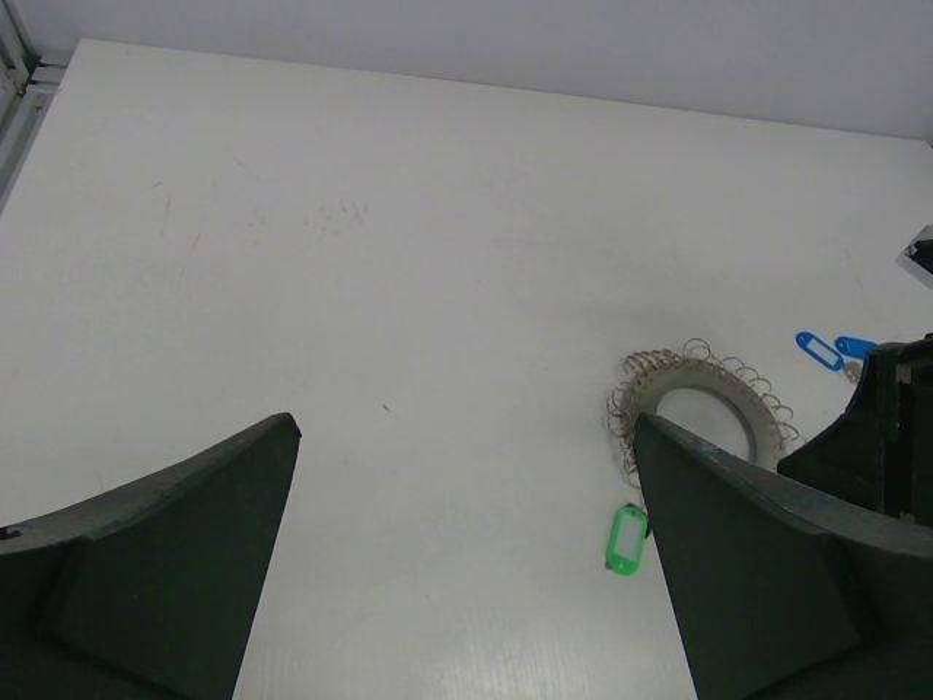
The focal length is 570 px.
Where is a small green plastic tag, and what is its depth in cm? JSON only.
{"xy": [626, 541], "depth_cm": 39.1}
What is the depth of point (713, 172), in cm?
65.9
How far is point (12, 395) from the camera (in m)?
0.365
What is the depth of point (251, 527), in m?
0.119
